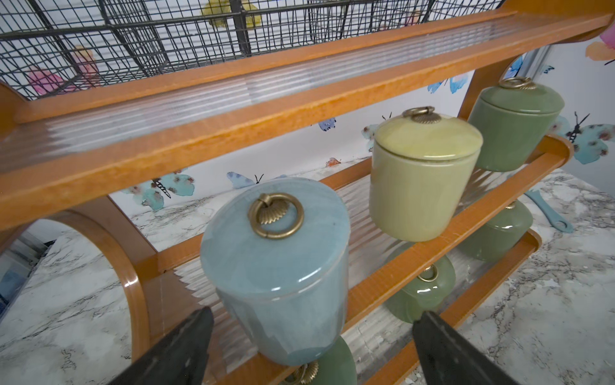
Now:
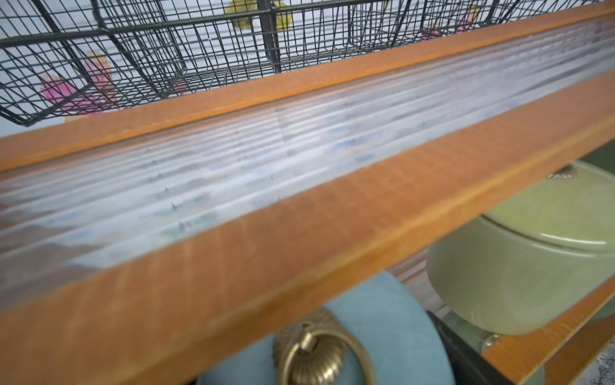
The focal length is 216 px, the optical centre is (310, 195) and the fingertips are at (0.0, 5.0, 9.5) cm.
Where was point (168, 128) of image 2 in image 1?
[171, 90]
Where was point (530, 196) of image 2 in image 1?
[408, 131]
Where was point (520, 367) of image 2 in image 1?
[422, 258]
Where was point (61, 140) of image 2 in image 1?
[94, 97]
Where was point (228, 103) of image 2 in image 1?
[214, 75]
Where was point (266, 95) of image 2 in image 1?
[238, 70]
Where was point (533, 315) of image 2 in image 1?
[428, 222]
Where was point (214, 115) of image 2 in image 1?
[204, 82]
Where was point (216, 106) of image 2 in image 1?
[205, 76]
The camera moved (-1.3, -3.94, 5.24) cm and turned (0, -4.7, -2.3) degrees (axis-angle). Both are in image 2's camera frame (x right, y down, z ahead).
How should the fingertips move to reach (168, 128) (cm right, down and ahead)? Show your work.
Same point in image 1: (171, 90)
Lens distortion: small, but non-square pixels can throw off triangulation
Estimated depth ≈ 9.0 cm
Right of the camera ≈ -6.0 cm
Down from the camera ≈ -2.6 cm
Offset = (right, down, depth) - fingertips = (-6.0, -2.6, 9.0) - (0.0, 5.0, 9.5) = (-6.0, -7.6, -0.5) cm
Would the fingertips close on that exact spot? no
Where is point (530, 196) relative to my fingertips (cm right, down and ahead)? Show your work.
Same point in image 1: (408, 131)
Lens distortion: small
Corrected for the turn = (408, 131) rotated by (0, 4.7, 2.3) degrees = (433, 133)
Disparity in x = 433 - 530 = -97 px
Pixels from centre = 433 - 310 = 123 px
Depth = (focal length * move right - pixels from centre * move ahead) / disparity = (216 * (-1.3) - 123 * 5.24) / (-97) = (-280.8 - 644.52) / (-97) = -925.32 / (-97) = 9.5 cm
Right of the camera = (x - centre x) * depth / focal length = (530 - 310) * 9.5 / 216 = 9.7 cm
Down from the camera = (y - centre y) * depth / focal length = (196 - 195) * 9.5 / 216 = 0.0 cm
Offset = (right, down, depth) - fingertips = (9.7, 0.0, 9.5) - (0.0, 5.0, 9.5) = (9.7, -5.0, 0.0) cm
Would the fingertips close on that exact spot? no
